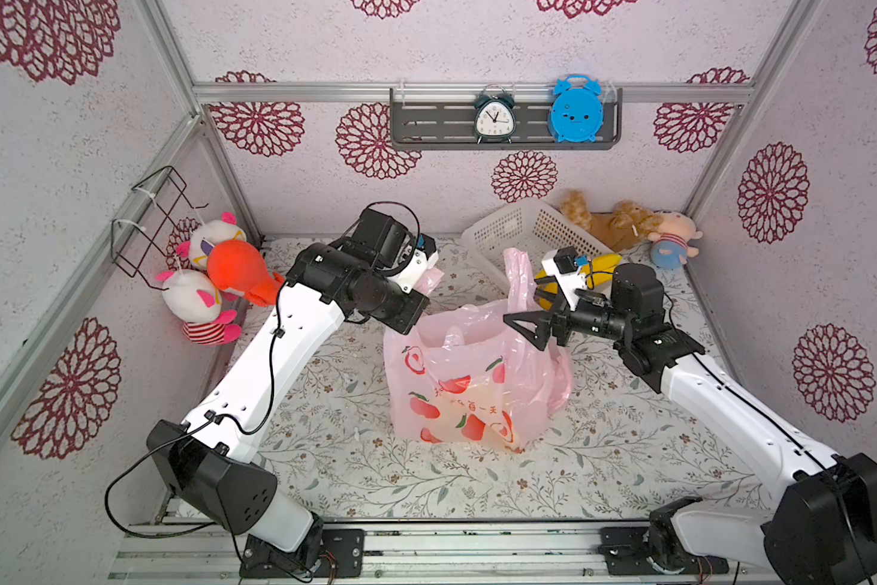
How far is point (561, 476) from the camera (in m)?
0.841
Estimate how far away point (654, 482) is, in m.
0.833
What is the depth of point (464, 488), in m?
0.828
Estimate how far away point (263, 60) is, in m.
0.906
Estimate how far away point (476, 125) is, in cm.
91.7
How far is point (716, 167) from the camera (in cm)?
107.8
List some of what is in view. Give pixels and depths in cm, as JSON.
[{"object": "white pink striped plush toy", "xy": [190, 296], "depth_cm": 83.9}, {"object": "white plush toy yellow glasses", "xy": [211, 233], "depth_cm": 97.2}, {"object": "aluminium base rail", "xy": [165, 560], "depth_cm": 76.2}, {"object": "blue alarm clock", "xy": [576, 109], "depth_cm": 91.5}, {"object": "dark green alarm clock", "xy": [494, 119], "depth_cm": 91.8}, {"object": "small doll blue outfit", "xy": [669, 249], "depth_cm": 112.3}]
